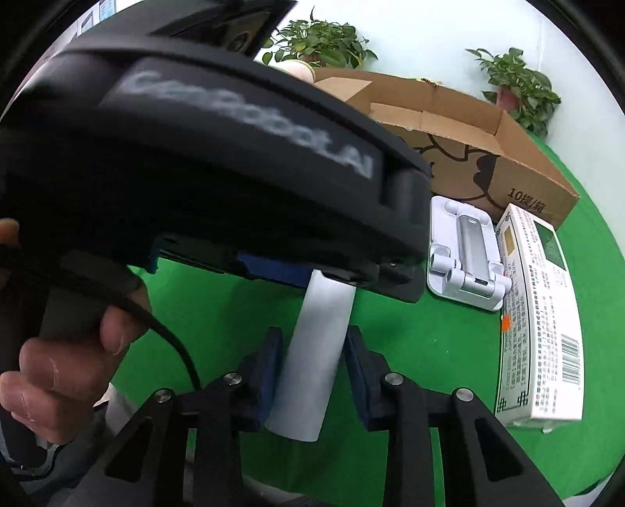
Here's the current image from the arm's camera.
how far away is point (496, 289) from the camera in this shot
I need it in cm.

13.1 cm from the camera.

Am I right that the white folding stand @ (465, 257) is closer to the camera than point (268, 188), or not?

No

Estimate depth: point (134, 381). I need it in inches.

About 4.8 in from the camera.

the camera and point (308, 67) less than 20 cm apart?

No

